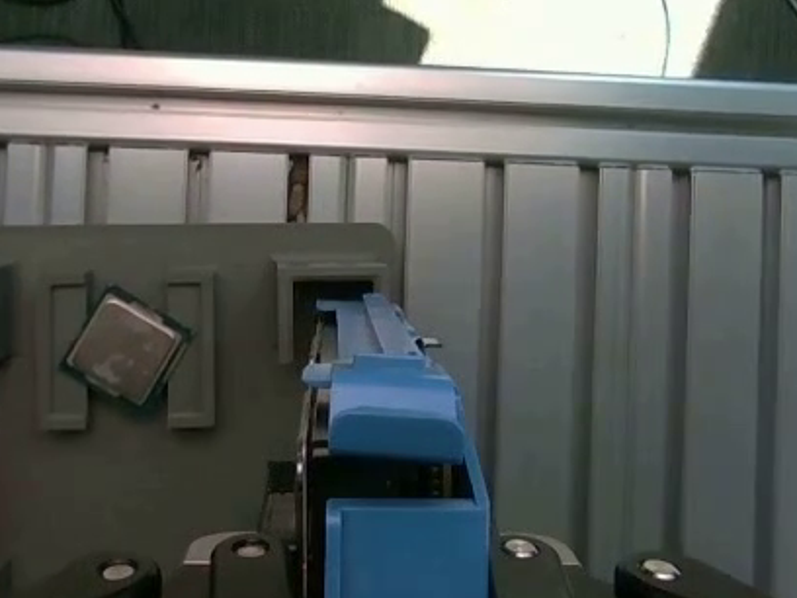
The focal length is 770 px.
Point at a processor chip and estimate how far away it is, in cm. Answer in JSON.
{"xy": [125, 344], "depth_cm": 28.6}
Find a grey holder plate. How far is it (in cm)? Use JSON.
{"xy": [229, 253], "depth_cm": 30.0}
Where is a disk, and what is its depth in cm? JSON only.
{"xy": [393, 499], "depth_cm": 11.1}
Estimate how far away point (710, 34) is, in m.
1.211
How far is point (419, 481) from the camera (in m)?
0.113
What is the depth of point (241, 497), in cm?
29.8
